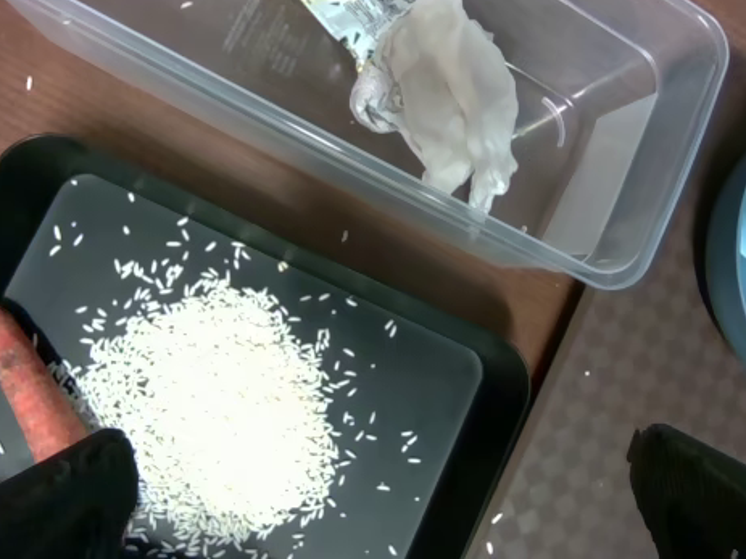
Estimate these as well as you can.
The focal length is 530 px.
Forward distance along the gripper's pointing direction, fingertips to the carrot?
about 12 centimeters
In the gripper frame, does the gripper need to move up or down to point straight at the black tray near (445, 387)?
down
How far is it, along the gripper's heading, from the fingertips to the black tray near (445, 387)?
about 17 centimeters
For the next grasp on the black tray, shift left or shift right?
right
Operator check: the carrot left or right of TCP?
left
